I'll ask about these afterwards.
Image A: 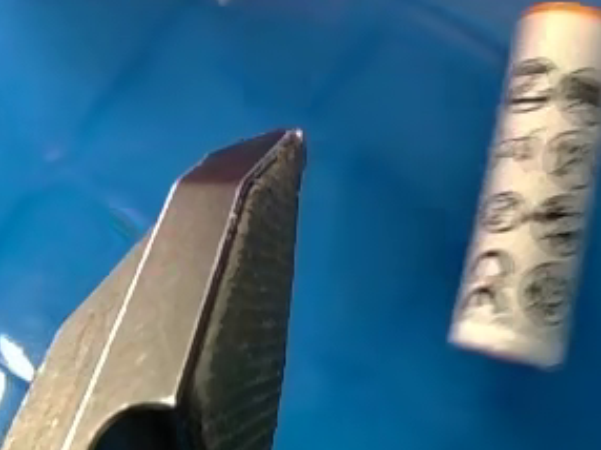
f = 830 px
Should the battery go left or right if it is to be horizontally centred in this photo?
Left
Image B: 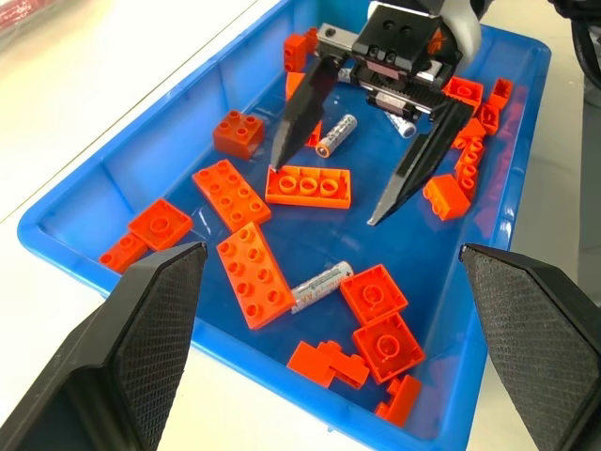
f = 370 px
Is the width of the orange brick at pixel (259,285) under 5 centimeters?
Yes
